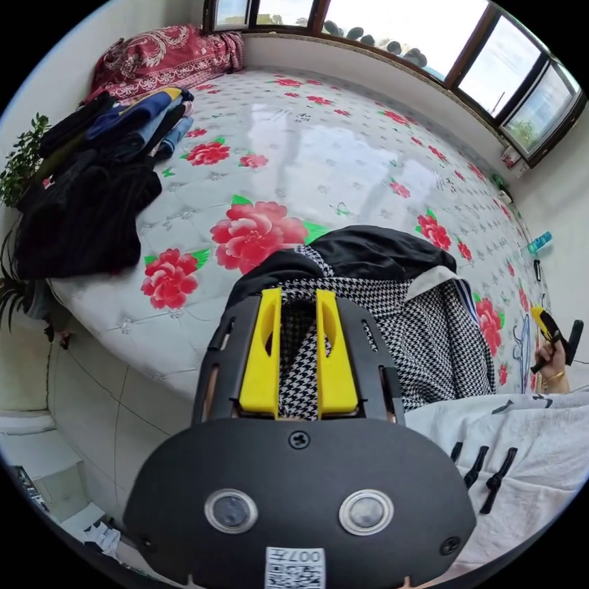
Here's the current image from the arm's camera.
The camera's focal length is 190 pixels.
distance from camera to the spot at (267,146) (cm)? Reply in plain English.
Answer: From the lens, the spot at (267,146) is about 49.3 centimetres away.
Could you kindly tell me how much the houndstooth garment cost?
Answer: I'm sorry, but the photo can't tell me what the garment cost.
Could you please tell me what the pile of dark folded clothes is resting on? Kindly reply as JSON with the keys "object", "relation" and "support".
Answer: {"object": "pile of dark folded clothes", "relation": "on", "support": "floral mattress"}
I'm trying to tell which is farther from the camera, the jacket @ (411,312) or the mattress @ (302,143). Reply in plain English.
Answer: When the jacket @ (411,312) and the mattress @ (302,143) are compared by camera distance, the farther is the mattress.
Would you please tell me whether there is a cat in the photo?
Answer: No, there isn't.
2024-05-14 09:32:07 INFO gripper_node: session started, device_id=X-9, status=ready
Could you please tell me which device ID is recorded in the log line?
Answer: The device ID recorded in the log line is X-9.
